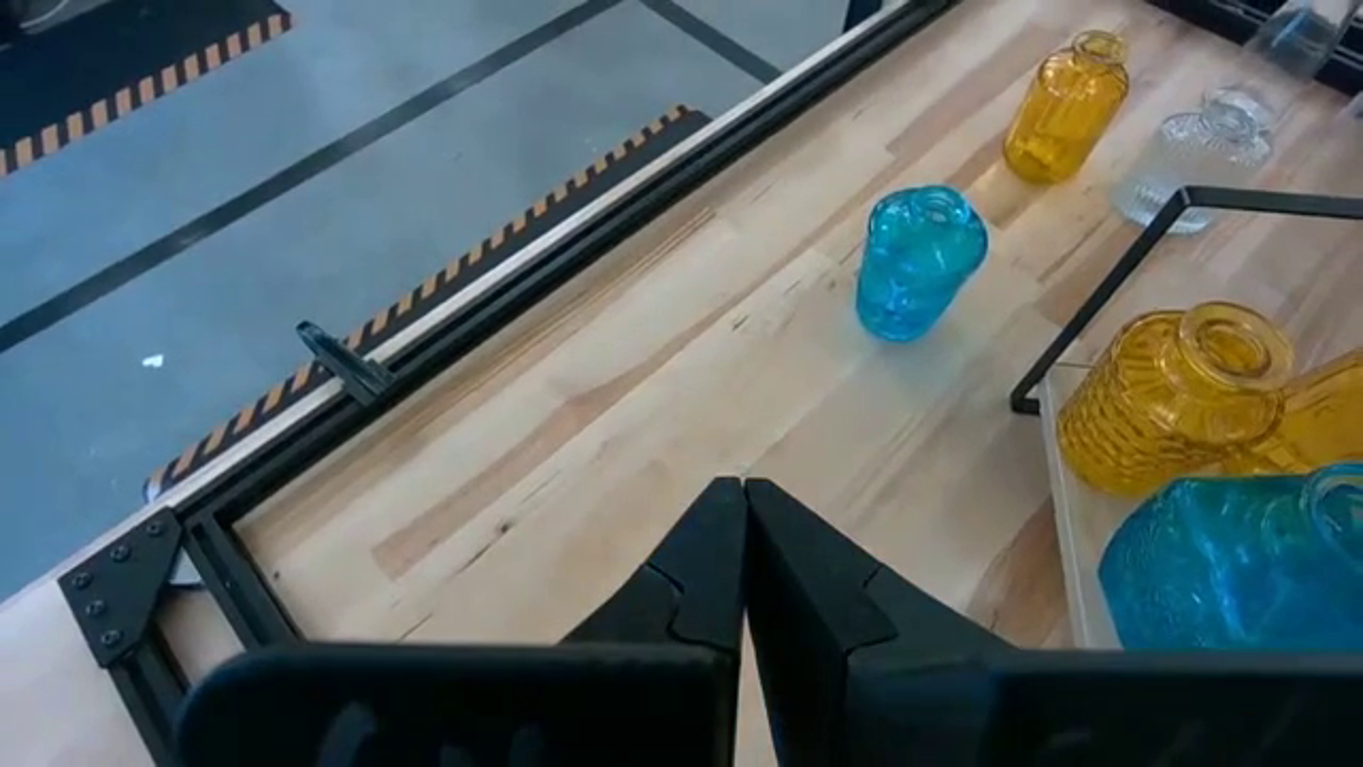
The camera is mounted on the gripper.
Query: Sorting the amber vase at (1176, 401) and the teal-blue vase at (925, 231) by pixel x in descending order, which comes first, the teal-blue vase at (925, 231) or the amber vase at (1176, 401)?
Result: the amber vase
Query: If some code reports x(the amber vase at (1176, 401)) < x(the teal-blue vase at (925, 231)) for this photo, which way across the image, left or right, does its x-axis run?
Result: left
